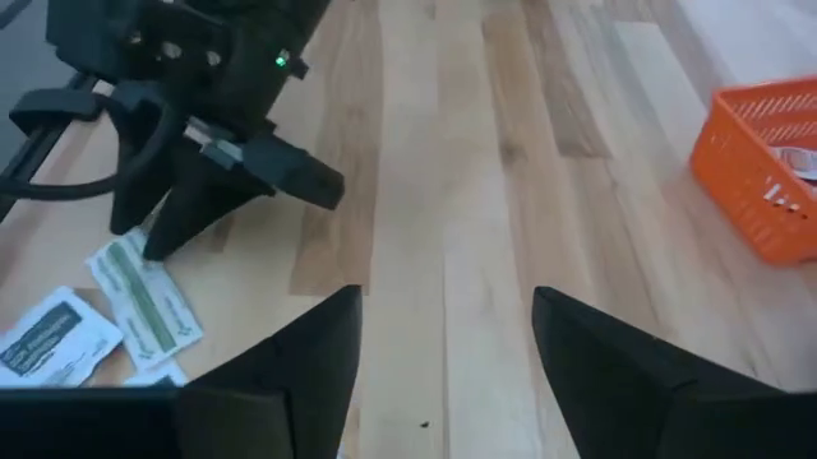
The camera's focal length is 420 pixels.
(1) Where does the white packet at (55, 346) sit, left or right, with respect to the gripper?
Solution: left
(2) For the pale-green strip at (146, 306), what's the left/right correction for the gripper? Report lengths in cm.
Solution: 15.7 left
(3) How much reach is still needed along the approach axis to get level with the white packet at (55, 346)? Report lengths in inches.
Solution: 3.2
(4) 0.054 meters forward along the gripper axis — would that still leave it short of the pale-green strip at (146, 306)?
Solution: yes
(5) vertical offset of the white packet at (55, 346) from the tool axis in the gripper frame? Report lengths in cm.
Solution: 7.5 down
